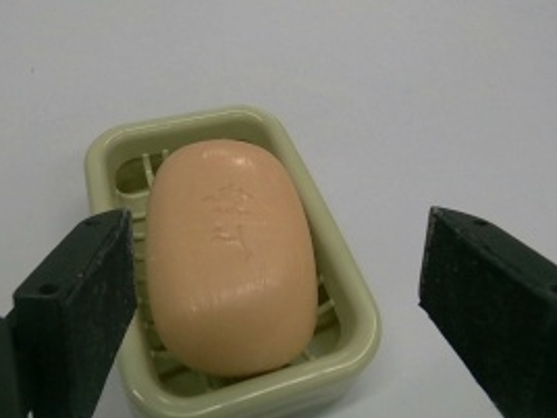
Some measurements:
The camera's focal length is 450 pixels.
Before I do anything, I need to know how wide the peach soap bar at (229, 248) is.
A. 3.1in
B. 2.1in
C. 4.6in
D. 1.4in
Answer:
B. 2.1in
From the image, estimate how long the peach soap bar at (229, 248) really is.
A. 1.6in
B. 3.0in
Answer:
B. 3.0in
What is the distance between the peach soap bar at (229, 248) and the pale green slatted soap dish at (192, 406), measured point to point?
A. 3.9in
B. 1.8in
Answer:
B. 1.8in
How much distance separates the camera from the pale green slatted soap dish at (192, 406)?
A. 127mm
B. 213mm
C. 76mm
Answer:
A. 127mm
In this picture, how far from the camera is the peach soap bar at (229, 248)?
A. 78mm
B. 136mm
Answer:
B. 136mm
